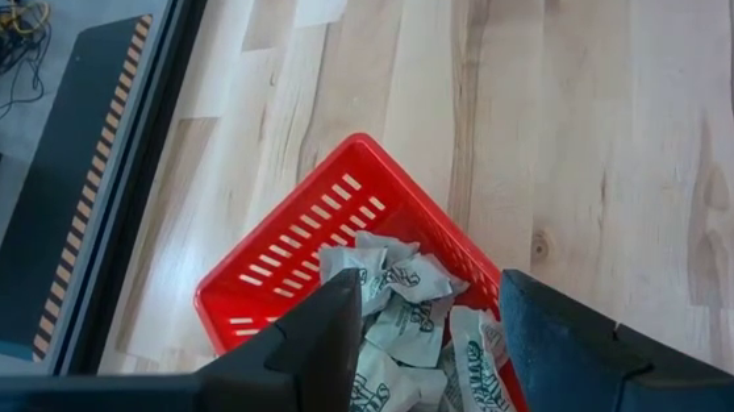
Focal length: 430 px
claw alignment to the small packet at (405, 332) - 5 millimetres to the left, then 54 millimetres down.
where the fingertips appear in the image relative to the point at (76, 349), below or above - Above.
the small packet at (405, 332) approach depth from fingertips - 57 millimetres.
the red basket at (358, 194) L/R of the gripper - Left.
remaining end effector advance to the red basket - 106 millimetres.
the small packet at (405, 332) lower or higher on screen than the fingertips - Lower.
